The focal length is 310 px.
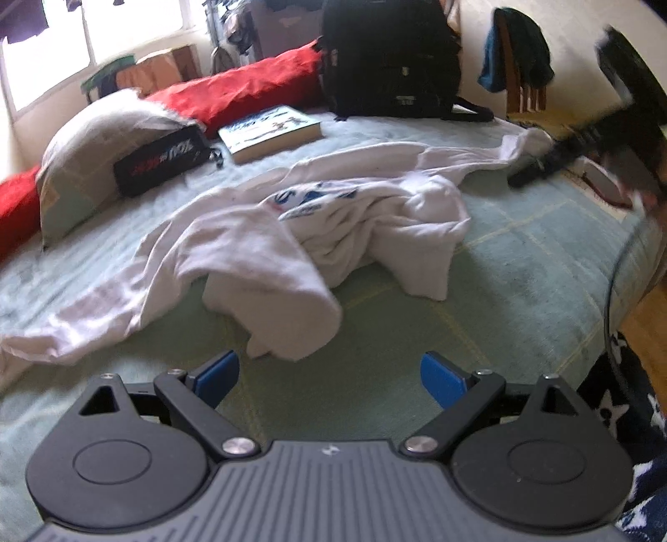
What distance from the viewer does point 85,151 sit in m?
0.49

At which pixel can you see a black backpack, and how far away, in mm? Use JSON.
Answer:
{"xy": [387, 58], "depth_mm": 582}

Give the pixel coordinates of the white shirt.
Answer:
(291, 233)

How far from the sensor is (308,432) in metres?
0.18

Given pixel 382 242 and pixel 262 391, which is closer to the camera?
pixel 262 391

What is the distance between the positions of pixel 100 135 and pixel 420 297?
74.0 centimetres

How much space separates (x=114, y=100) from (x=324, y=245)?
3.022 ft

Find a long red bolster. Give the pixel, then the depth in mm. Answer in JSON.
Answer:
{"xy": [246, 89], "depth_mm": 731}

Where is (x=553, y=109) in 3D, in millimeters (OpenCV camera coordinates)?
(1113, -859, 1069)

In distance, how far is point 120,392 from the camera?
0.232 feet

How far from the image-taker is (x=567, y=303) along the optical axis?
226mm

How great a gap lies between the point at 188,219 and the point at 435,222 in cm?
26.5

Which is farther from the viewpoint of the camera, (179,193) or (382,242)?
(179,193)

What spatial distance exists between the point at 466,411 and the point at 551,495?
3.8cm

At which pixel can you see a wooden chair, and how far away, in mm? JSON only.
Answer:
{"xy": [520, 84], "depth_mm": 947}

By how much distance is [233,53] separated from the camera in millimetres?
1524

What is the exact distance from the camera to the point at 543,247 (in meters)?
0.28

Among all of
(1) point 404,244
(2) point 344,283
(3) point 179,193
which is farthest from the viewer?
(3) point 179,193

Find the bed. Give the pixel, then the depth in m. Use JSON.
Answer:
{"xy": [520, 259], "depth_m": 0.265}

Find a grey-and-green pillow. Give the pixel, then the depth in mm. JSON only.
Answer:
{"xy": [99, 154], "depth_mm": 498}

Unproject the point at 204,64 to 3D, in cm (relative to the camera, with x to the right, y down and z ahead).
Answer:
(-81.4, -141.5, 154.0)

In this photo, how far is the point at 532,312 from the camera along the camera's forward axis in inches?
8.73

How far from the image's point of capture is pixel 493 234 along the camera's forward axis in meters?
0.29
